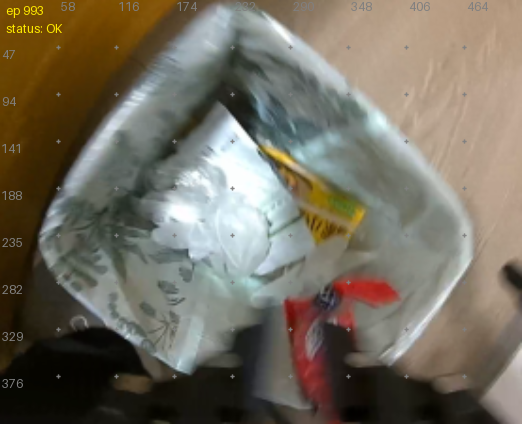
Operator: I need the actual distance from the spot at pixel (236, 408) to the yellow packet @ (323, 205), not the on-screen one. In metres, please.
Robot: 0.261 m
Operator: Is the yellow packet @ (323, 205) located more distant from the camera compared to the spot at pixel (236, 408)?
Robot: yes
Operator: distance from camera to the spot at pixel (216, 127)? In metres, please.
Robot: 0.259 m
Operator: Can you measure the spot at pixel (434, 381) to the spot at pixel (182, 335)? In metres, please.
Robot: 0.166 m
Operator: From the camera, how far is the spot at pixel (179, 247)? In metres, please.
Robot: 0.272 m
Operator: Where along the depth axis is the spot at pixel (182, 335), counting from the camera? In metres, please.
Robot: 0.183 m
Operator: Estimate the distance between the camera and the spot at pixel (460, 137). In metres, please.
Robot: 0.357 m
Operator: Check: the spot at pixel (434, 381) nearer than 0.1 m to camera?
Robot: yes
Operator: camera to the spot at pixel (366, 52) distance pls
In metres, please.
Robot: 0.326 m
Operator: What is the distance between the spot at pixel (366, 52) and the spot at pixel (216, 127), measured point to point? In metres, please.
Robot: 0.235 m
